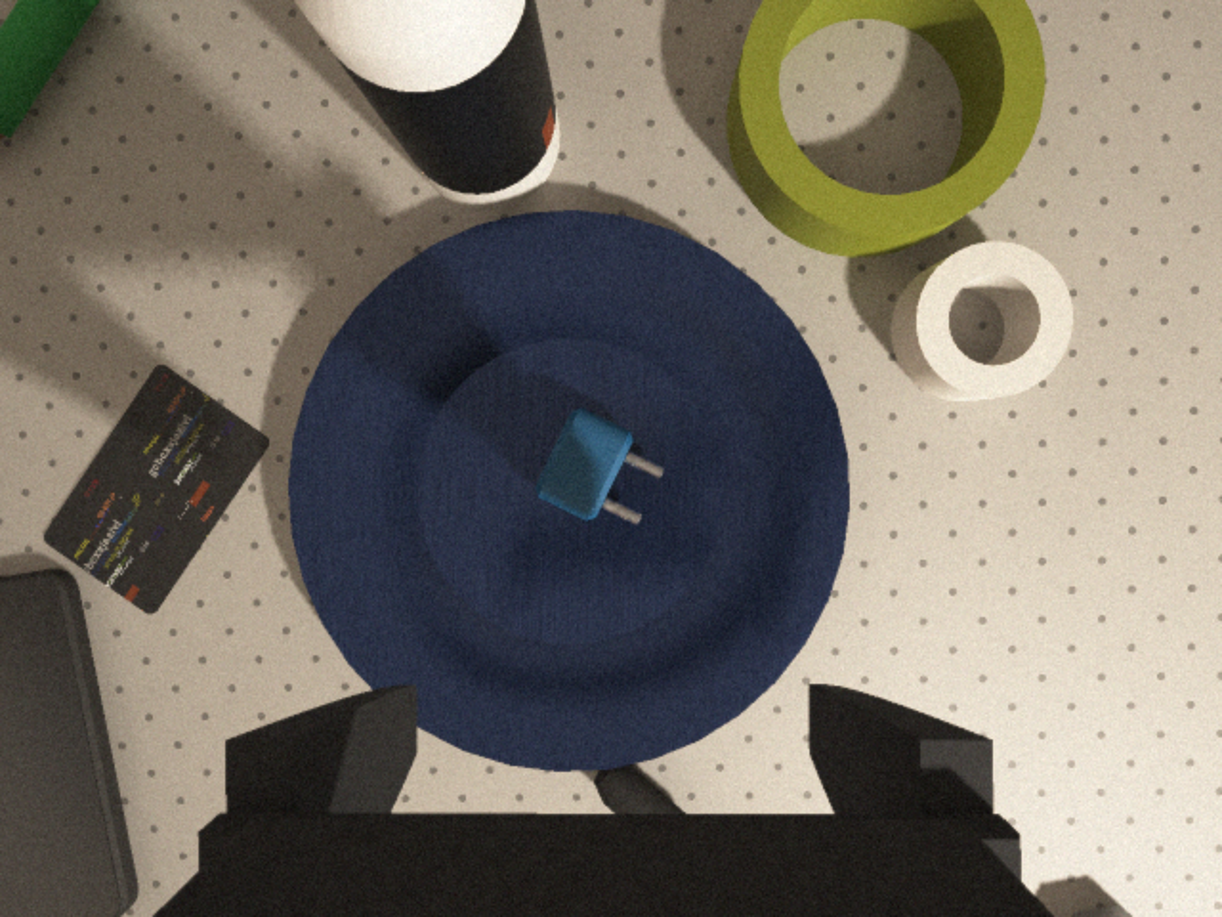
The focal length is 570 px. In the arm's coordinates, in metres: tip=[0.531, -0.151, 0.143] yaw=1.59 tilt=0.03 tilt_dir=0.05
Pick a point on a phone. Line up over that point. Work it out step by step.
Phone: pixel (56, 761)
Spot straight below the gripper: (614, 631)
Gap right in the image ~ -0.218 m
Gap up in the image ~ -0.050 m
Image right, in the arm's axes = (cos(yaw), sin(yaw)) = (cos(1.59), sin(1.59)) = (-0.019, 1.000)
Image up, in the arm's axes = (-sin(yaw), cos(yaw)) = (-1.000, -0.019)
Move = gap right * image right + gap up * image up = -0.218 * (-0.019, 1.000) + (-0.050) * (-1.000, -0.019) = (0.054, -0.217) m
Goal = tip + move = (0.531, -0.151) + (0.054, -0.217) = (0.585, -0.368) m
Length of the move = sqrt(0.054**2 + (-0.217)**2) = 0.224 m
Lined up already (within 0.02 m)? 0.224 >= 0.02, so no
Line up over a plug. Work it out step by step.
Plug: pixel (632, 793)
Spot straight below the gripper: (614, 631)
Gap right in the image ~ 0.007 m
Gap up in the image ~ -0.057 m
Image right, in the arm's axes = (cos(yaw), sin(yaw)) = (cos(1.59), sin(1.59)) = (-0.019, 1.000)
Image up, in the arm's axes = (-sin(yaw), cos(yaw)) = (-1.000, -0.019)
Move = gap right * image right + gap up * image up = 0.007 * (-0.019, 1.000) + (-0.057) * (-1.000, -0.019) = (0.057, 0.008) m
Goal = tip + move = (0.531, -0.151) + (0.057, 0.008) = (0.588, -0.143) m
Length of the move = sqrt(0.057**2 + 0.008**2) = 0.058 m
Lined up already (within 0.02 m)? 0.058 >= 0.02, so no
